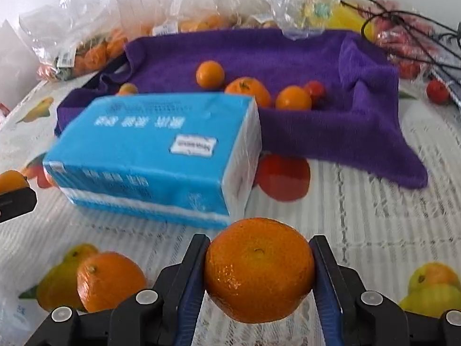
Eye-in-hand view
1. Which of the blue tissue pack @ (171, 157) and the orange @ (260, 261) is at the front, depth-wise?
the orange
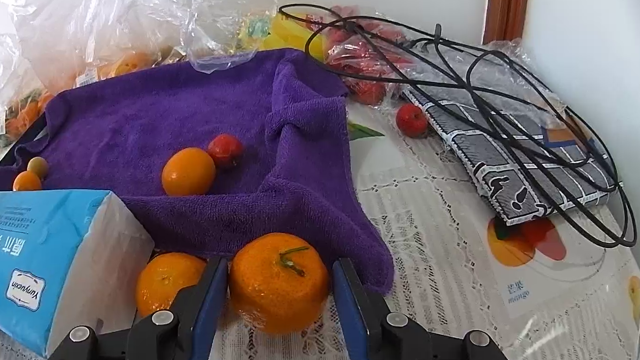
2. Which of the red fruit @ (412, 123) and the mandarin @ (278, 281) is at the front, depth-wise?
the mandarin
